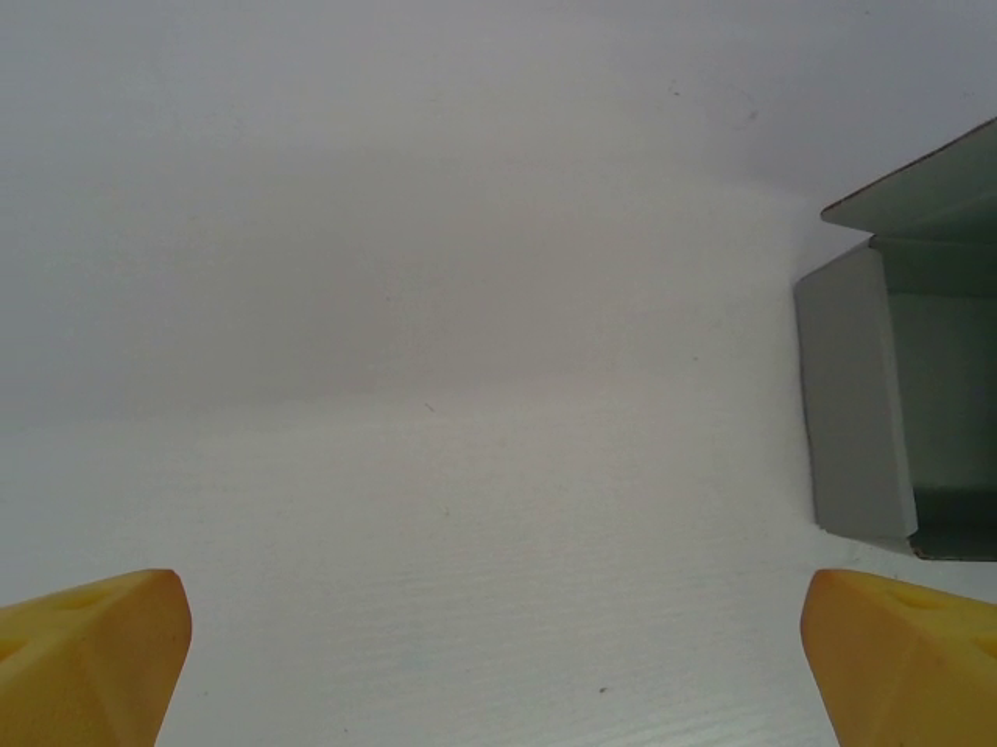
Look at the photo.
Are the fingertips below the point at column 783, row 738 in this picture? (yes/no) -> no
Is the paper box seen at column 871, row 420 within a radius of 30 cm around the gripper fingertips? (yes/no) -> yes
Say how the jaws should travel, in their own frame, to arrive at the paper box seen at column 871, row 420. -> 12.8 cm right; 3.6 cm down; 11.6 cm forward
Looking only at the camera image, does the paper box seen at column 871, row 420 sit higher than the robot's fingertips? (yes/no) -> yes
